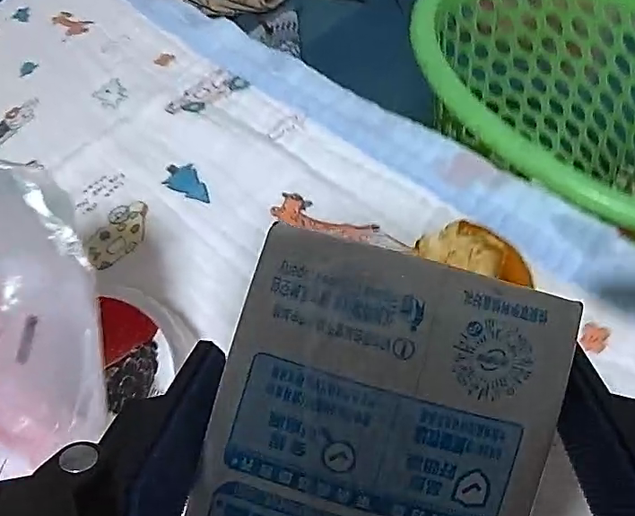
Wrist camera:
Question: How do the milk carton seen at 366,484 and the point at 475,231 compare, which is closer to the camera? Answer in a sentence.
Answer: It's the milk carton seen at 366,484.

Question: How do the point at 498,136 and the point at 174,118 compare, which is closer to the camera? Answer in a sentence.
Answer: It's the point at 498,136.

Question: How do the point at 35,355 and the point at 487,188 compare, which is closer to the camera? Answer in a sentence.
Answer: It's the point at 35,355.

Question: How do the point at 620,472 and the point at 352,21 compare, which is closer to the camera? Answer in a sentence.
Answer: It's the point at 620,472.

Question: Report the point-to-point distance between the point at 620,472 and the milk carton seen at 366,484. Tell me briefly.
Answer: Looks like 4.3 cm.

